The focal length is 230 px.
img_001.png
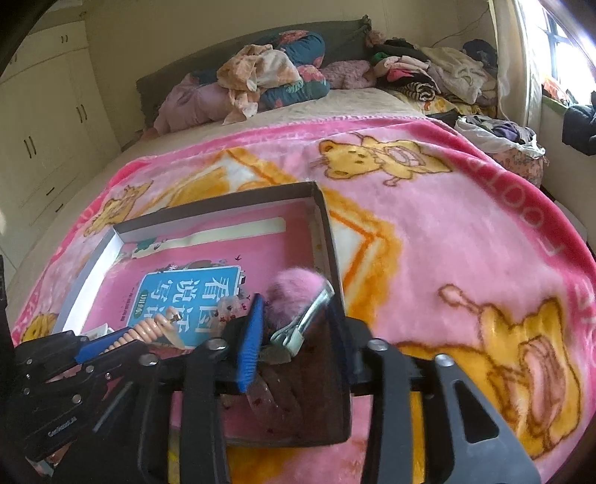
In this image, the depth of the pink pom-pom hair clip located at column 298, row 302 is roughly 4.3 inches.
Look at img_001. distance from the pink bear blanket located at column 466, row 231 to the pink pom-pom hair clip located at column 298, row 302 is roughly 7.8 inches
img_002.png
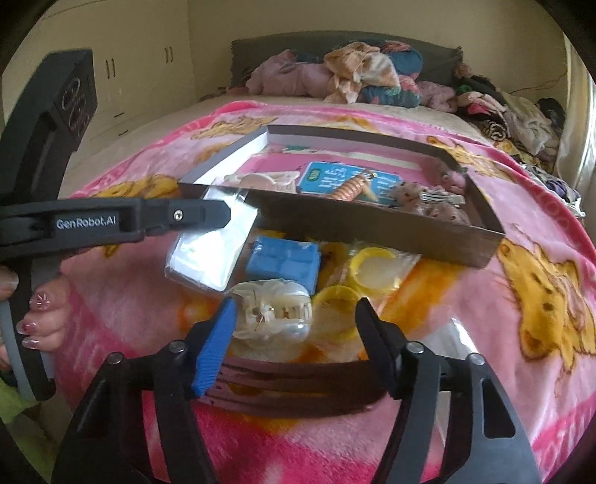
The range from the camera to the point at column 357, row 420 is 3.6 inches.
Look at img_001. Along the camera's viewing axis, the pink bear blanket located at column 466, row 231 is 7.5 inches out.
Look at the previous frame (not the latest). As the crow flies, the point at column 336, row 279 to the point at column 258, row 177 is 10.5 inches.
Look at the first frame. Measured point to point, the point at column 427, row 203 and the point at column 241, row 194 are 8.5 inches apart.
